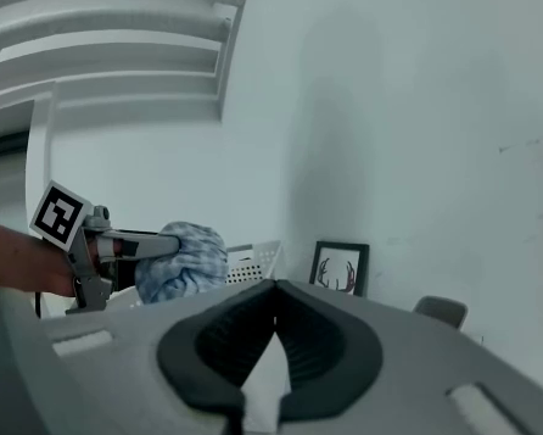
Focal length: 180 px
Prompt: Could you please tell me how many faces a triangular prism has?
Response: Five faces

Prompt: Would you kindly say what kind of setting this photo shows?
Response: An indoor room with pale walls

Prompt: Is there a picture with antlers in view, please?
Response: Yes, there is.

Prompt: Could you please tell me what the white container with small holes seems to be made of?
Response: It seems to be made of plastic.

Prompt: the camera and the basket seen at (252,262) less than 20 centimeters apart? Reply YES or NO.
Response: NO

